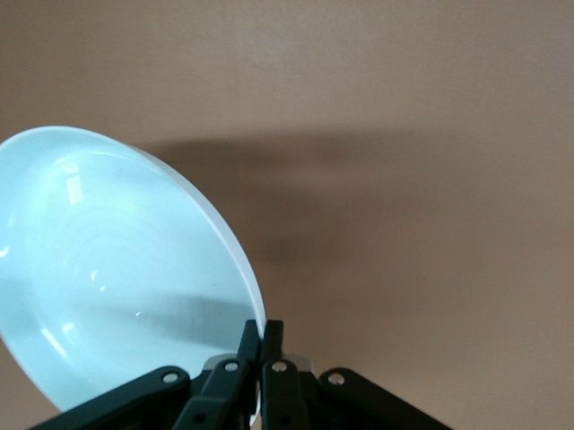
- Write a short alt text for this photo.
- A shiny, pale round dish held by a black gripper against a tan background.
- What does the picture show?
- A black gripper holds a glossy, pale bluish-white dish by its rim, with a soft shadow on the plain brown surface behind.
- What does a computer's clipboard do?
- It temporarily holds copied or cut data so it can be pasted elsewhere.
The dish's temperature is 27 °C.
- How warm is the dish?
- 27 °C
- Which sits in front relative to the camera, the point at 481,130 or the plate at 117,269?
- The plate at 117,269
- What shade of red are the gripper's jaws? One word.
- Black
